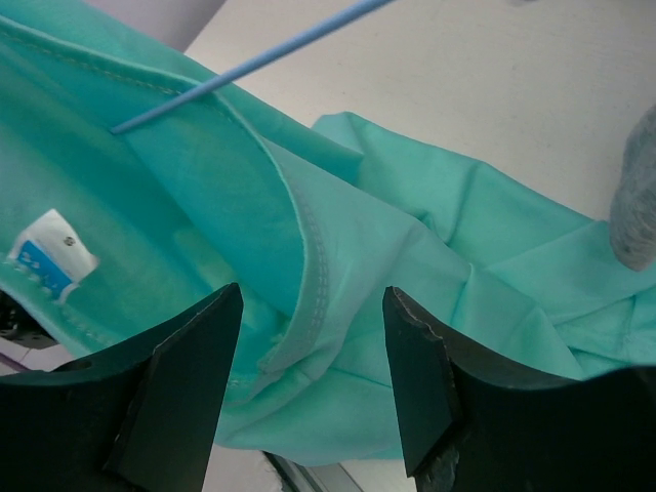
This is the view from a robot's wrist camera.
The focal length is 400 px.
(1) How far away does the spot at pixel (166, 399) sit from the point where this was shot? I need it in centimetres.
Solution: 8.2cm.
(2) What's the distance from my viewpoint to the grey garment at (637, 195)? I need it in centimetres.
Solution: 19.3cm.
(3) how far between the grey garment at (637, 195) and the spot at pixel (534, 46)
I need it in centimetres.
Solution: 22.6cm.
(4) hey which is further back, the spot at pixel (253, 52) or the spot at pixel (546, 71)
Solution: The spot at pixel (253, 52).
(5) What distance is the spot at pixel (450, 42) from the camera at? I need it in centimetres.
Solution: 39.9cm.
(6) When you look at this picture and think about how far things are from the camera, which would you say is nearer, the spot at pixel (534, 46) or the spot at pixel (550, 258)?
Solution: The spot at pixel (550, 258).
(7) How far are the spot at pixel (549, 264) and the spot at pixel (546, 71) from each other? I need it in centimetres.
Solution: 18.0cm.
